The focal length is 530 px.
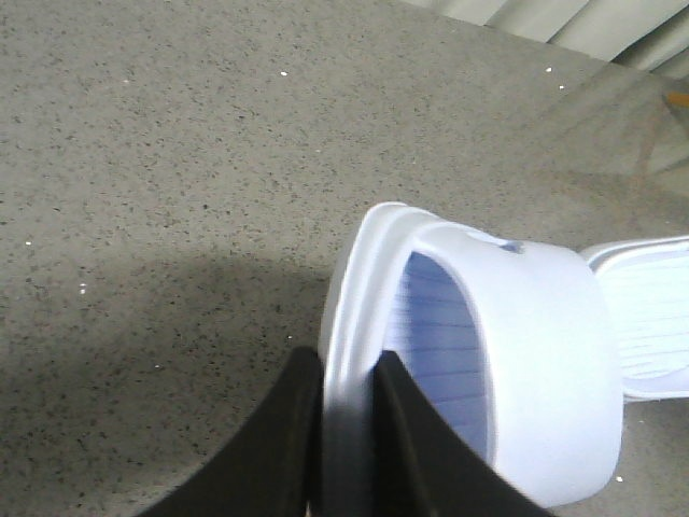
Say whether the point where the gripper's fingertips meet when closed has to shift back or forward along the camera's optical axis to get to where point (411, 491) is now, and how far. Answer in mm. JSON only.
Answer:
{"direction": "back", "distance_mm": 49}

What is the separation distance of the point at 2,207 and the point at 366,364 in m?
0.236

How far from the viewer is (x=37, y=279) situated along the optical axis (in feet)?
0.846

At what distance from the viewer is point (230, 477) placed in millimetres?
67

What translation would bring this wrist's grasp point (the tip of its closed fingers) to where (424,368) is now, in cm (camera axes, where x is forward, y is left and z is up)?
(3.7, -2.3, -0.5)

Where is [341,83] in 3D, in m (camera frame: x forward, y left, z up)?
(0.447, 0.003, 0.129)

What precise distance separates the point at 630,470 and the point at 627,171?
1.267 ft

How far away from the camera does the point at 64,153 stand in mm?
291

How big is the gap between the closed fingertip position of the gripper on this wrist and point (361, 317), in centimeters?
1.6

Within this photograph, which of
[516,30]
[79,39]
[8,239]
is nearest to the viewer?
[8,239]

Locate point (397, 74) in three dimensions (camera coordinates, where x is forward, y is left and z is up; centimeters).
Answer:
(49.7, -4.9, 15.2)

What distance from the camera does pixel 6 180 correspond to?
0.885 ft

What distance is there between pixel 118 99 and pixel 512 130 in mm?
403

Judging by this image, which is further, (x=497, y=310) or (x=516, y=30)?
(x=516, y=30)

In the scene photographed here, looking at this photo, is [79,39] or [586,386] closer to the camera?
[586,386]

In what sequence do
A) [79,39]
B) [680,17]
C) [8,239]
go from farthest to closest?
[680,17] → [79,39] → [8,239]

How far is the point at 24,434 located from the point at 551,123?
23.26 inches

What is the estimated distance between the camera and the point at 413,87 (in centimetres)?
50.3

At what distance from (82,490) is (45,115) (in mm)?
194

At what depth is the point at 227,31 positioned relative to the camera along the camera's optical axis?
398mm

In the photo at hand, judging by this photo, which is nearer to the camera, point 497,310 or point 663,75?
point 497,310

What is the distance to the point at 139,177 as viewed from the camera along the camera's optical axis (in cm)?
31.0

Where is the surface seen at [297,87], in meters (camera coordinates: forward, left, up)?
(0.415, 0.037, 0.117)

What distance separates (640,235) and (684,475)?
26.6 cm

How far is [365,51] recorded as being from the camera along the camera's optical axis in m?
0.484

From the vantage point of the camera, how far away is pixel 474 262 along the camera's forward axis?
146 mm

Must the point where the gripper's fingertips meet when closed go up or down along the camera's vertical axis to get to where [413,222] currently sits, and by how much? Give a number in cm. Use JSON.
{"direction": "up", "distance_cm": 3.7}
